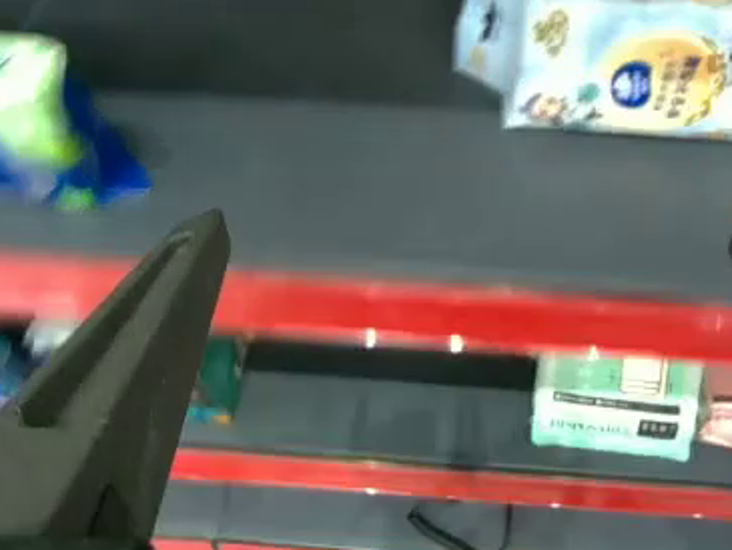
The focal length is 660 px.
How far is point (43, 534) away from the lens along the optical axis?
6.9cm

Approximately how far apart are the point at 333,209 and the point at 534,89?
147 mm

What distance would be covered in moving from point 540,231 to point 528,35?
0.383 feet

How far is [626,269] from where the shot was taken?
377mm

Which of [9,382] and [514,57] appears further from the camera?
[9,382]

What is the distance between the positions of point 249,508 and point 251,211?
32.45 inches

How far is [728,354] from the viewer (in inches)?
14.82

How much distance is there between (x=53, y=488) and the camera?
74 millimetres

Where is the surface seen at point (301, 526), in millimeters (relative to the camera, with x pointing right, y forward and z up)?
(-104, 1132, -420)

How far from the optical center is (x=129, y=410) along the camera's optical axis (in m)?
0.090

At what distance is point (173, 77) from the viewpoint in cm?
49.8

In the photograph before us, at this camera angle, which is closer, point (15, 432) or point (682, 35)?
point (15, 432)

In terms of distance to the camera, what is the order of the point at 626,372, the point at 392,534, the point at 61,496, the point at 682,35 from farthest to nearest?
the point at 392,534 > the point at 626,372 > the point at 682,35 > the point at 61,496

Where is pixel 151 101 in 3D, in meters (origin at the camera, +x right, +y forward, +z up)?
(-0.151, 0.486, 0.124)

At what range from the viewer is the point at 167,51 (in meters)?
0.514

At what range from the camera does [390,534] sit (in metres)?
1.106

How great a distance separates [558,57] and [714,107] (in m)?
0.108

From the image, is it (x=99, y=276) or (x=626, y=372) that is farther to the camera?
(x=626, y=372)

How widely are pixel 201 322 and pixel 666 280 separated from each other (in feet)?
1.065

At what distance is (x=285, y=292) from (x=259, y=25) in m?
0.243

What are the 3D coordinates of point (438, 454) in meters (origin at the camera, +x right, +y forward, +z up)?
(0.083, 0.751, -0.203)

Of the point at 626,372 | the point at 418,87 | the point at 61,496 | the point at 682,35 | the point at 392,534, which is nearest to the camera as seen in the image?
the point at 61,496

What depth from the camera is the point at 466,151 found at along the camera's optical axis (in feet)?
1.435
